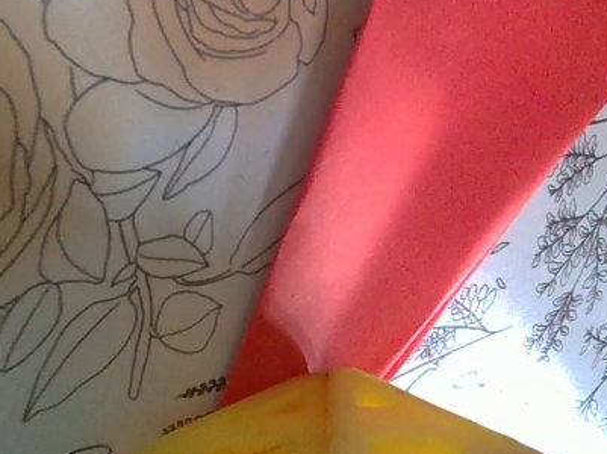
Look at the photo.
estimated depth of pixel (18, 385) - 7.0 cm
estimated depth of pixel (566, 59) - 9.3 cm
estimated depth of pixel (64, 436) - 7.5 cm
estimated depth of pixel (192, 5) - 6.6 cm
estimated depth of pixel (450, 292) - 10.0 cm
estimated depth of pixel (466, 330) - 11.3 cm
